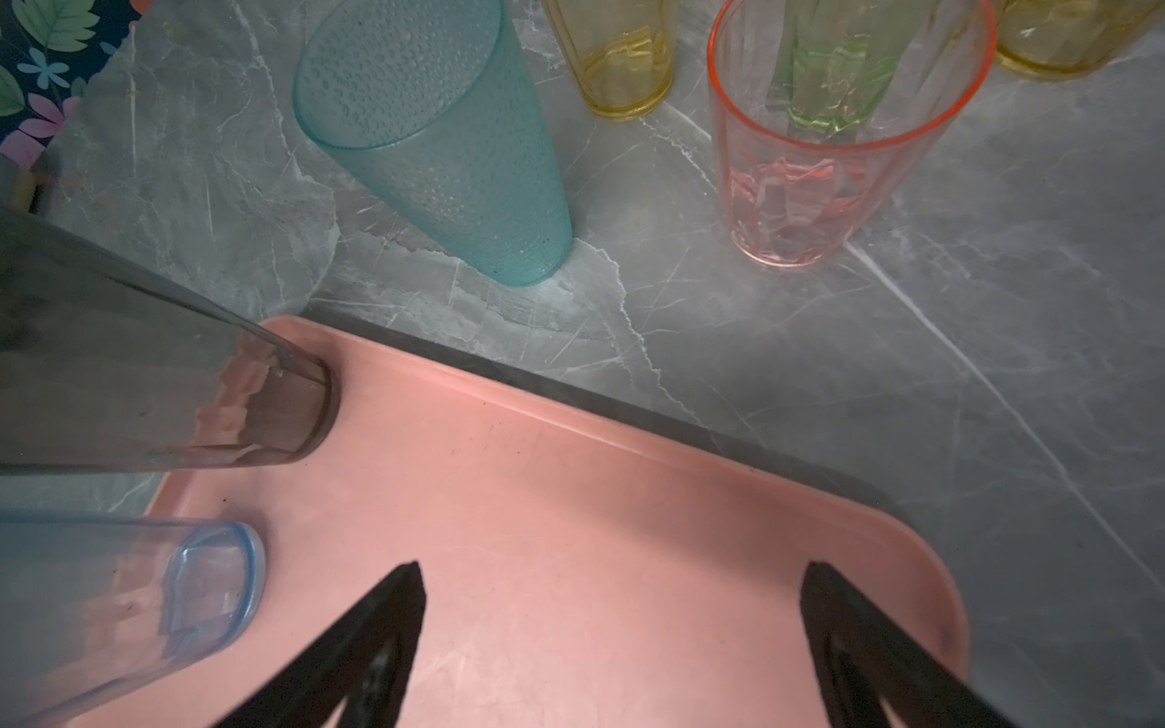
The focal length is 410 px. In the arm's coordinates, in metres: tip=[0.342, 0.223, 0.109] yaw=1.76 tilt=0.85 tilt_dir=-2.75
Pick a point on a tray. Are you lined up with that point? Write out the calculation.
Tray: pixel (612, 554)
Going straight down, the gripper lands at: (651, 553)
Offset right in the image ≈ -0.017 m
Offset up in the image ≈ -0.001 m
Image right, in the arm's axes = (cos(yaw), sin(yaw)) = (cos(1.76), sin(1.76)) = (-0.188, 0.982)
Image up, in the arm's axes = (-sin(yaw), cos(yaw)) = (-0.982, -0.188)
Move = offset right · image right + offset up · image up = -0.017 · (-0.188, 0.982) + (-0.001) · (-0.982, -0.188) = (0.004, -0.017) m
Goal = tip + move = (0.342, 0.223) + (0.004, -0.017) = (0.346, 0.206) m
Length of the move = √(0.004² + (-0.017)²) = 0.017 m
Lined up (within 0.02 m)? 0.017 < 0.02, so yes
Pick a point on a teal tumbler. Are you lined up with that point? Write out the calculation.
Teal tumbler: pixel (426, 71)
Going straight down, the gripper lands at: (651, 553)
Offset right in the image ≈ -0.077 m
Offset up in the image ≈ 0.179 m
Image right, in the arm's axes = (cos(yaw), sin(yaw)) = (cos(1.76), sin(1.76)) = (-0.188, 0.982)
Image up, in the arm's axes = (-sin(yaw), cos(yaw)) = (-0.982, -0.188)
Move = offset right · image right + offset up · image up = -0.077 · (-0.188, 0.982) + 0.179 · (-0.982, -0.188) = (-0.161, -0.109) m
Goal = tip + move = (0.342, 0.223) + (-0.161, -0.109) = (0.181, 0.114) m
Length of the move = √((-0.161)² + (-0.109)²) = 0.194 m
Lined up (within 0.02 m)? 0.194 ≥ 0.02, so no
